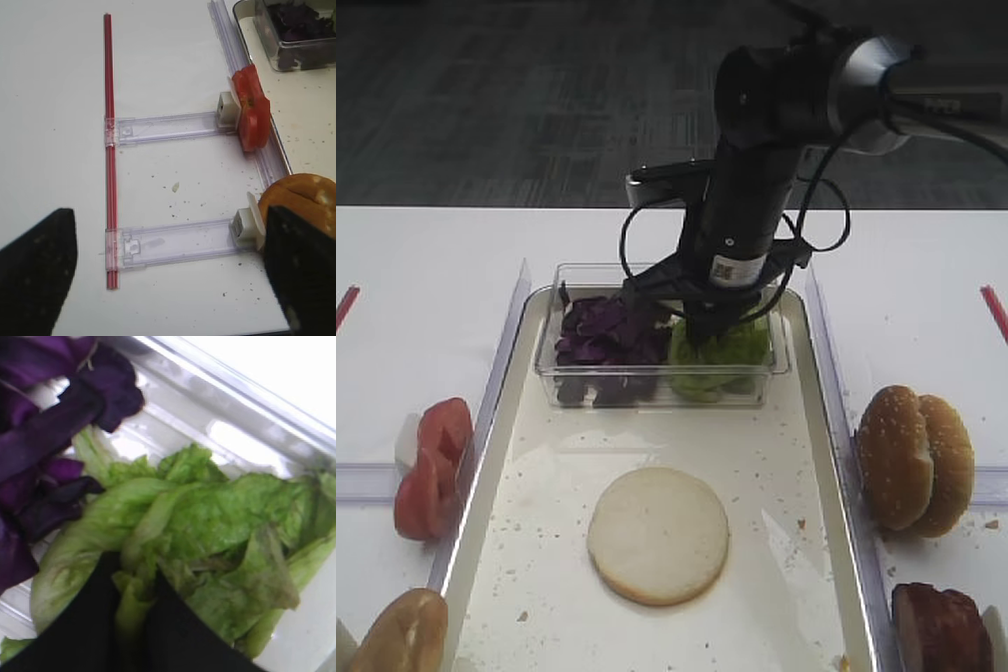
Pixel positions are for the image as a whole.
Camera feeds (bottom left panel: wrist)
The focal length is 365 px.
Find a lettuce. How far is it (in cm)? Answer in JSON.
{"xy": [202, 530], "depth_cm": 11.3}
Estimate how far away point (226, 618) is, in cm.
12.1
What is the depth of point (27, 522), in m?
0.13
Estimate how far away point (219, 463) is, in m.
0.13
